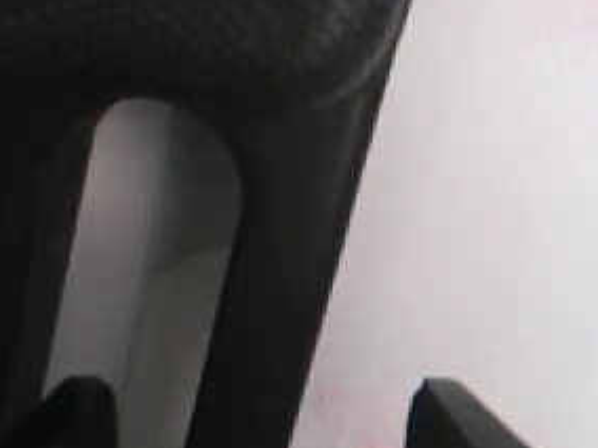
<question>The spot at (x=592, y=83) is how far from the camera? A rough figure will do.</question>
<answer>~0.16 metres</answer>
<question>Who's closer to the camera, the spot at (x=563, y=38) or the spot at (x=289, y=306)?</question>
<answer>the spot at (x=289, y=306)</answer>
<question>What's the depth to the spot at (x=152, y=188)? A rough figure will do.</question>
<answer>~0.17 metres</answer>
